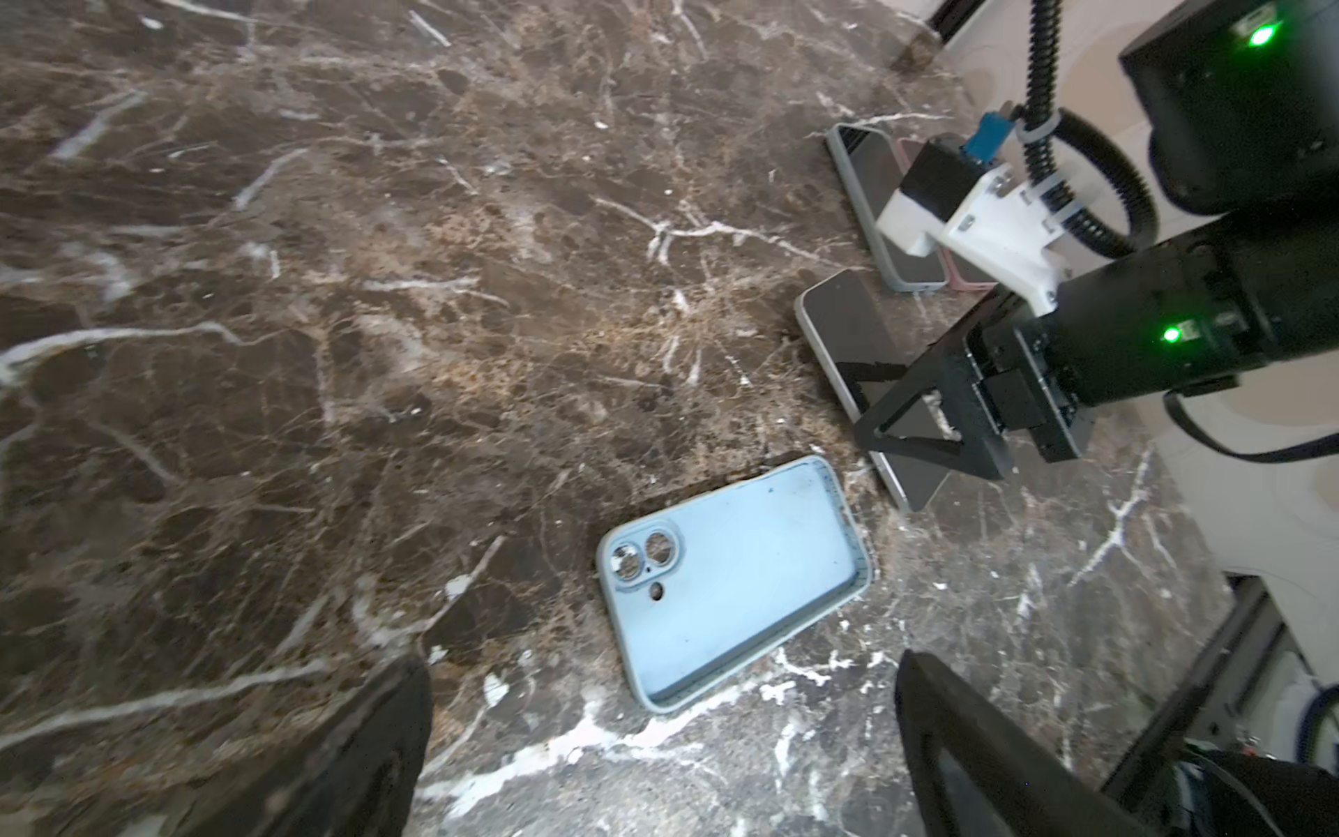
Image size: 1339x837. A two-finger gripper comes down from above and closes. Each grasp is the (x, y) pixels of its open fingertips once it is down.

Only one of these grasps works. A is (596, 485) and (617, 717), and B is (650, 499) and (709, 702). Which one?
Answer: B

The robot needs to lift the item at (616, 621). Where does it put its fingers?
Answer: [[715, 474], [781, 659]]

